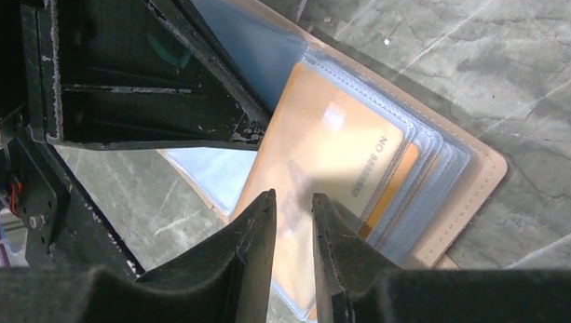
Depth reading at the spot at x=548, y=265? 12 cm
How far away does the spot at x=310, y=50 sit from the point where this was shot? 16 cm
does the camera sit more than 30 cm from the orange-gold card seen at x=335, y=148 no
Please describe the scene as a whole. The photo shows several flat, card-like items held in the clear sleeves of an open wallet-like holder with a tan, stitched edge. The holder rests on a grey, marbled surface. Dark gripper fingers appear at the bottom, and a black mechanical structure extends in from the upper left.
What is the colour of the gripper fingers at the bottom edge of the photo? The gripper fingers at the bottom edge are black.
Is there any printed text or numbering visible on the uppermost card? Yes, small printed characters are visible on the uppermost card.
Estimate the true distance between the orange-gold card seen at x=335, y=148 and the spot at x=548, y=265. 8 cm
